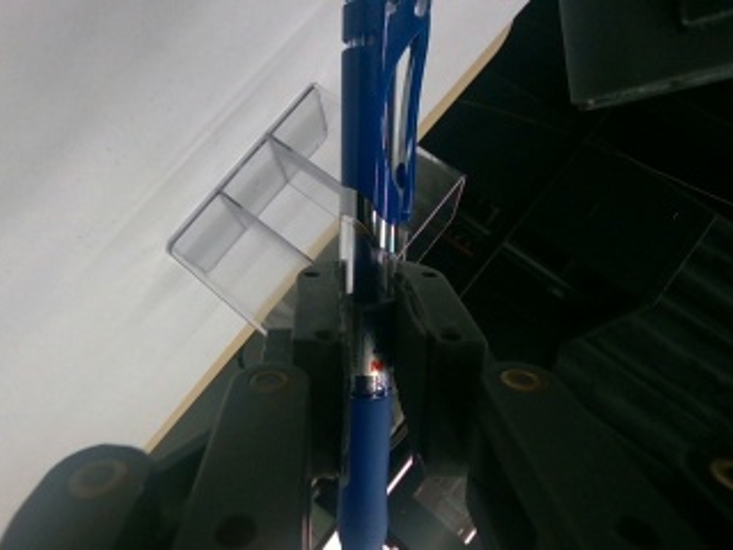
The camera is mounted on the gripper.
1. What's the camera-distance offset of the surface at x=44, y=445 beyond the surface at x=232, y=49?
65 mm
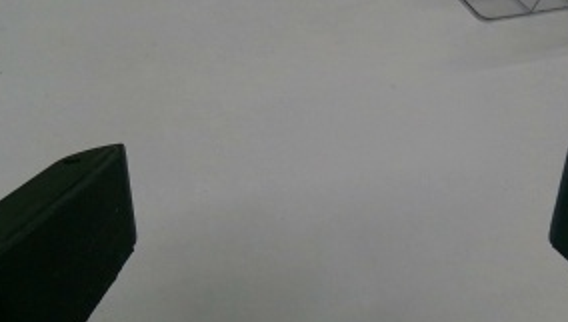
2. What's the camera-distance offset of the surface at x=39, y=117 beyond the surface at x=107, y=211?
122 mm
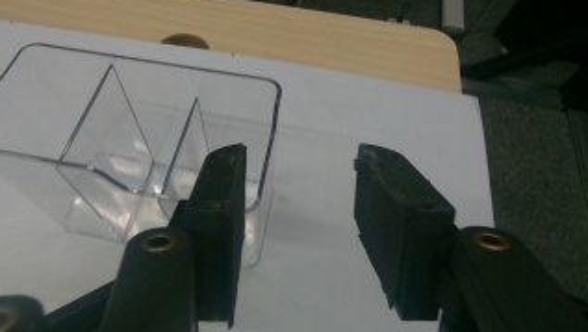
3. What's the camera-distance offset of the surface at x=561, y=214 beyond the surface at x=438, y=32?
611 mm
